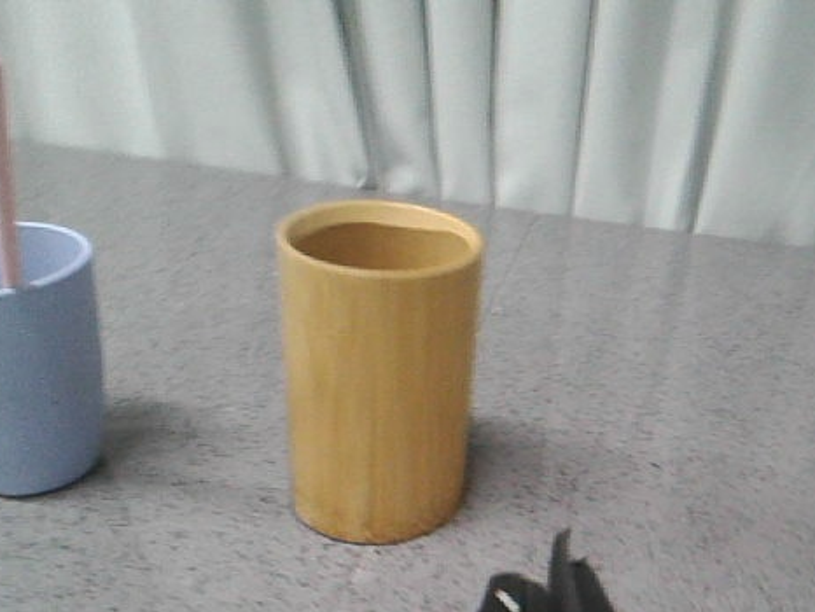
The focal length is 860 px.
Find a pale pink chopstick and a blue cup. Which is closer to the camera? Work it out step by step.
Pale pink chopstick: at (2, 236), depth ~ 31.3 cm
Blue cup: at (37, 348), depth ~ 34.9 cm
Depths: 31.3 < 34.9
Answer: pale pink chopstick
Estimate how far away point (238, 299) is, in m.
0.573
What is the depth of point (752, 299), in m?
0.636
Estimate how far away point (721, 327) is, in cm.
59.2
